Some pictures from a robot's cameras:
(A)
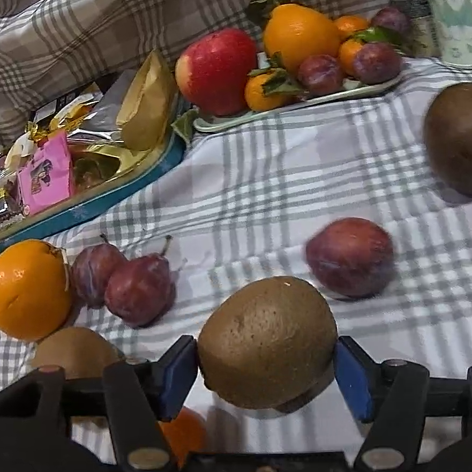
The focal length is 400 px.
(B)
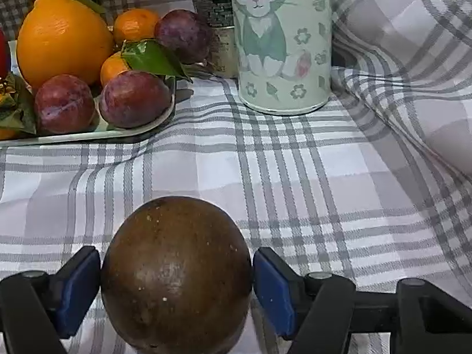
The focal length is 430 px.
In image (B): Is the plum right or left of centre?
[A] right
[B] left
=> [B] left
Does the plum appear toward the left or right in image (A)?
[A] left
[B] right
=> [B] right
